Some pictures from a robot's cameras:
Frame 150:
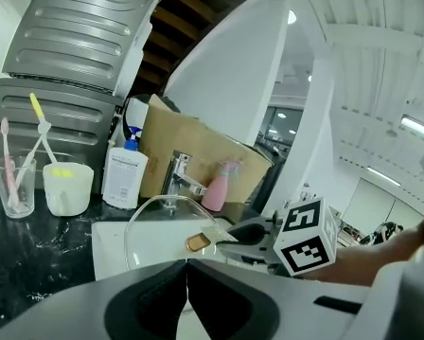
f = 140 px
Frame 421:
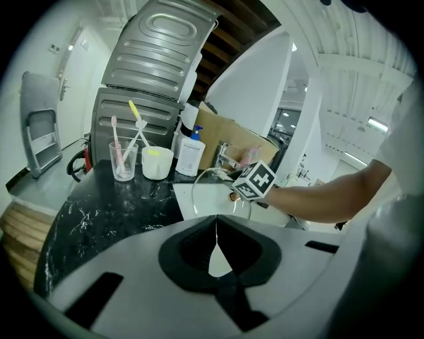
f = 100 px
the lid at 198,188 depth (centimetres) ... 39.0
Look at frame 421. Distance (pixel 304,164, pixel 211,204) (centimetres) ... 527.9
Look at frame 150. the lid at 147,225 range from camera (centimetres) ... 30.9
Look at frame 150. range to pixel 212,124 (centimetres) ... 126.6
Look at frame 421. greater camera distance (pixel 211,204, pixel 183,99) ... pixel 183,99
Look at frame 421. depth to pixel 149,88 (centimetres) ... 40.8
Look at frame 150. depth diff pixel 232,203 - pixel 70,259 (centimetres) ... 62.7
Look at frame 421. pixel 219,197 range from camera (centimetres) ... 40.0
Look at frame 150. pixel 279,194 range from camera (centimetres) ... 159.0
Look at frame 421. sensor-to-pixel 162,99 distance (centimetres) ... 47.3
